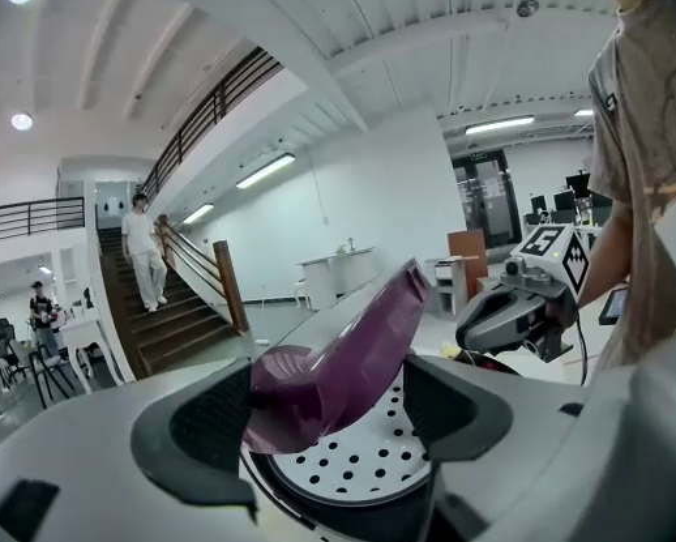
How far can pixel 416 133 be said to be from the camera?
2234mm

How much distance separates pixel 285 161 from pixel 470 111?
10.295 feet

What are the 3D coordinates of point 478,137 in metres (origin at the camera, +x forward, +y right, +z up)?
(2.880, 2.711, 2.507)

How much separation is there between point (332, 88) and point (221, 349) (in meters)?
3.042

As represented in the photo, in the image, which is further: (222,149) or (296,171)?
(296,171)

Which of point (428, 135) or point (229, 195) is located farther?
point (229, 195)

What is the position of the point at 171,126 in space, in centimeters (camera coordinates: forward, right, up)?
(414.0, -523.9, 457.6)

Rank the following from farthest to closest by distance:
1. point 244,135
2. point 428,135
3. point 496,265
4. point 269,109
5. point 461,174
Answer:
point 461,174 > point 496,265 > point 428,135 > point 244,135 > point 269,109

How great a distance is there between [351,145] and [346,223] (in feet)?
3.891

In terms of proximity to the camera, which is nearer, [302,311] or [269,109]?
[269,109]

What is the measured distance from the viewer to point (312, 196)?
3.030 m

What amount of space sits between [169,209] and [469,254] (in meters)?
5.166

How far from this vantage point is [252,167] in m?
3.025

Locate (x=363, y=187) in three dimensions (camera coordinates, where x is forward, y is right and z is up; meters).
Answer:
(2.696, 0.374, 1.204)

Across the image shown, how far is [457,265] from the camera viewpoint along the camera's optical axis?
210.4 cm

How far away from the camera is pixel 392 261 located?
277.4 cm

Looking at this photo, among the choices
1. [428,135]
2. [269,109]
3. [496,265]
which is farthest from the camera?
[496,265]

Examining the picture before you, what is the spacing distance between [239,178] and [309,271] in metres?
2.354

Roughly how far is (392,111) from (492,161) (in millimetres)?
3367

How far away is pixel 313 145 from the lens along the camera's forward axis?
2814mm

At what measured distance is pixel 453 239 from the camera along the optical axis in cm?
233.5

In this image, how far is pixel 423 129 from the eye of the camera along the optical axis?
7.187 feet

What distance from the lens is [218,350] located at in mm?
2044
